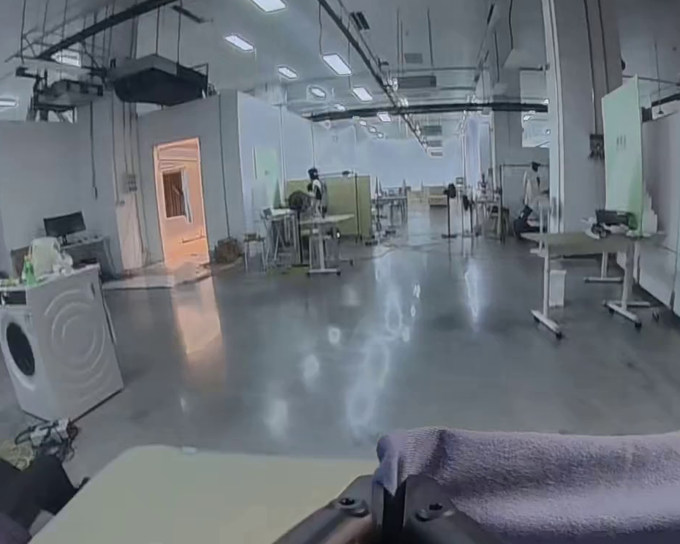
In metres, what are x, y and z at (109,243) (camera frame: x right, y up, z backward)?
(-4.152, 0.547, -6.807)

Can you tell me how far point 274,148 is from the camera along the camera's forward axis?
7.398 m

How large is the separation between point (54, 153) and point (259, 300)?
4988mm

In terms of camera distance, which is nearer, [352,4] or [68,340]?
[68,340]

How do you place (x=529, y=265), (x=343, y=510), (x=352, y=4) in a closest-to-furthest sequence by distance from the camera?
(x=343, y=510), (x=529, y=265), (x=352, y=4)

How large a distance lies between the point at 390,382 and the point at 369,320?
1233 mm

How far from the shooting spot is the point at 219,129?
6.810 m

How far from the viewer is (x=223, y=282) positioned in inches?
226.60

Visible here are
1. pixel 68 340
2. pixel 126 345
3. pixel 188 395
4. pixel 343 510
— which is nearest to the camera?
pixel 343 510

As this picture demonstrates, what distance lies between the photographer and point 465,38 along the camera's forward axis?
22.426ft

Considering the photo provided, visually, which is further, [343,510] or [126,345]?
[126,345]

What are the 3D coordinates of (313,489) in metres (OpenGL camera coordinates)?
(-0.076, -0.507, -0.890)

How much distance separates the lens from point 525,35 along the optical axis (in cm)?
582.0

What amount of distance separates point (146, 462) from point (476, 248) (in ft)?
19.611

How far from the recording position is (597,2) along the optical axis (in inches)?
176.53

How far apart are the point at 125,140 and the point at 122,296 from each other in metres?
3.064

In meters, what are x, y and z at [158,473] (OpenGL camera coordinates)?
(-0.512, -0.529, -0.984)

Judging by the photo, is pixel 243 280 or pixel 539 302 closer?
pixel 539 302

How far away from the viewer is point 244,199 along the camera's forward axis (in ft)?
22.457

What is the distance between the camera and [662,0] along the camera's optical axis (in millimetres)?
4369

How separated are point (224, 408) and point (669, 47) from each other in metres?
7.616

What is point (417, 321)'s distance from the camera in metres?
3.488

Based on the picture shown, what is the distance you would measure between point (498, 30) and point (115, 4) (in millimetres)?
6160
